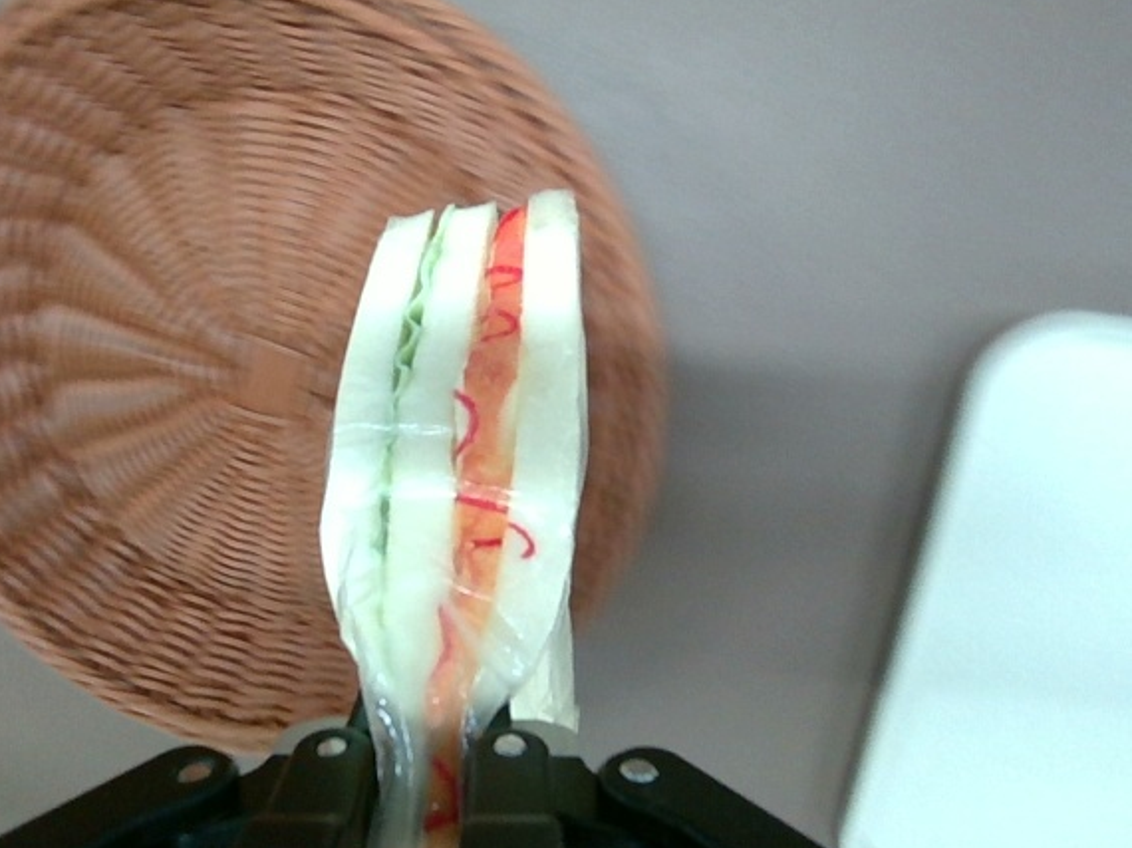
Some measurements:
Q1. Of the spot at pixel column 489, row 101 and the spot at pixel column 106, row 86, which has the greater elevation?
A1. The spot at pixel column 489, row 101

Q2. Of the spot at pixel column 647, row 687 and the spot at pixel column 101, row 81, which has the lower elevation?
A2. The spot at pixel column 647, row 687

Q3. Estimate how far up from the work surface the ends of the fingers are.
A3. 167 millimeters

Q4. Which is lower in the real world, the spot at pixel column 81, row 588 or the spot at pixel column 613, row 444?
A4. The spot at pixel column 81, row 588

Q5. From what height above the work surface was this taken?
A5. 310 millimeters

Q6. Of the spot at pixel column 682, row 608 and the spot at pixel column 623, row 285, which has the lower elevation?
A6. The spot at pixel column 682, row 608

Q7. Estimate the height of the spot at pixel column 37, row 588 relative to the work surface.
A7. 44 millimeters

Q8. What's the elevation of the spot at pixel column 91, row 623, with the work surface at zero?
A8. 40 millimeters

